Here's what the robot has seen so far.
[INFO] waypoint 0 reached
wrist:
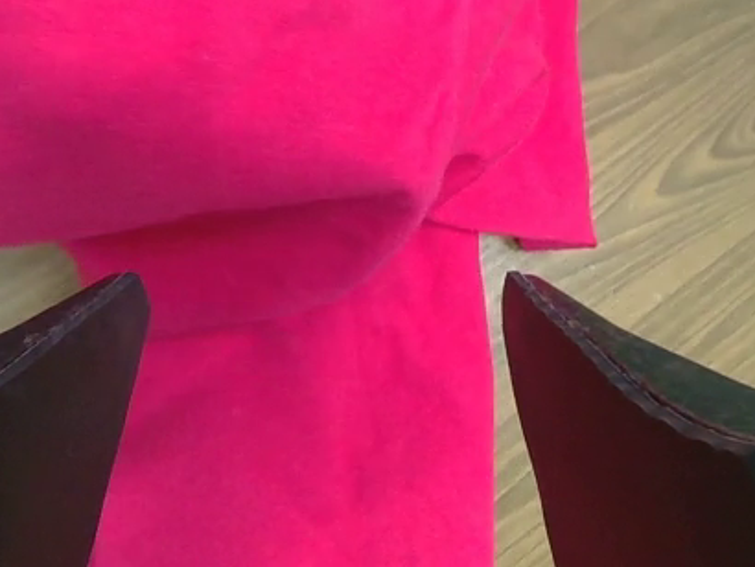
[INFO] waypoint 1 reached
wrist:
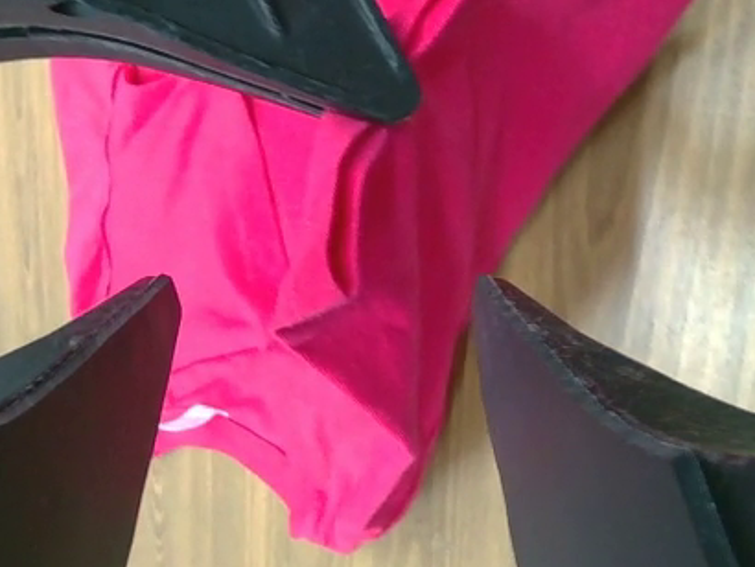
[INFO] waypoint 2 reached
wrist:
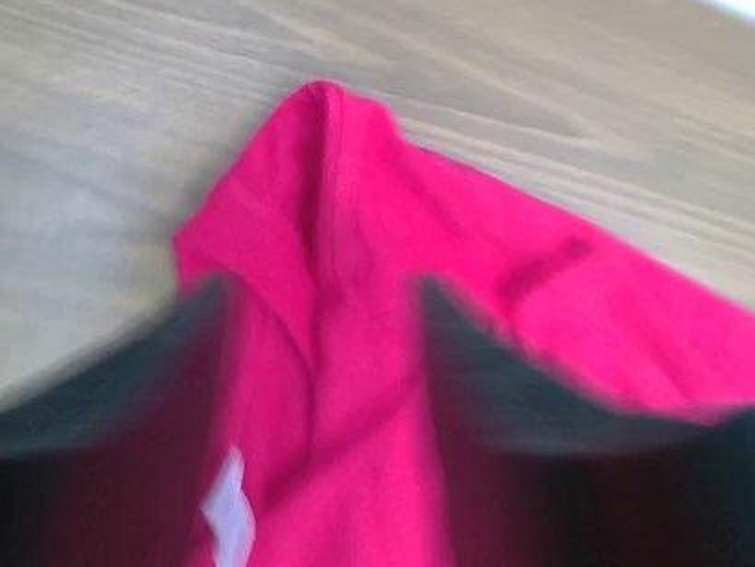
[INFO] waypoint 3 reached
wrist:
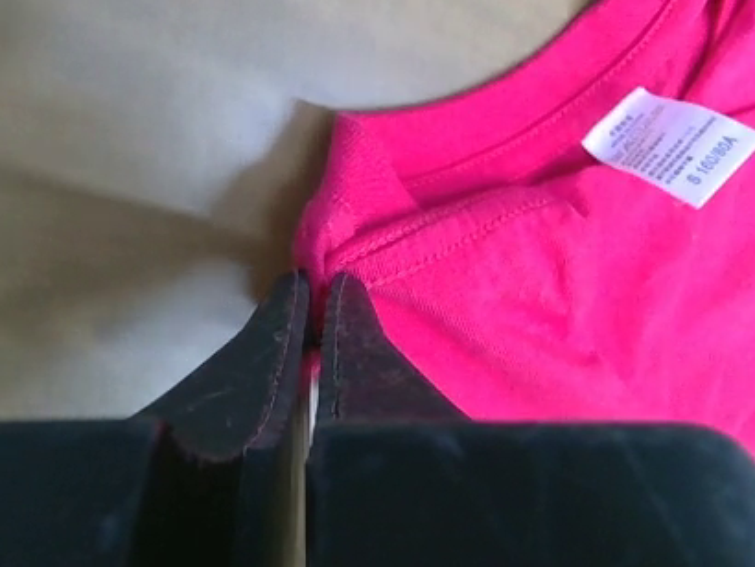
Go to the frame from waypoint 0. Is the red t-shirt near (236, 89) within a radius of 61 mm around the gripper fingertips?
yes
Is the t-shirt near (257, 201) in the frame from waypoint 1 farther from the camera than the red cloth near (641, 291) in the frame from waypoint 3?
yes
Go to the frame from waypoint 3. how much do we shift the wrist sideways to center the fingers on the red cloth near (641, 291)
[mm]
89 mm to the right
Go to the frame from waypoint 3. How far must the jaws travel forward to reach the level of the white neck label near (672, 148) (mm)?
52 mm
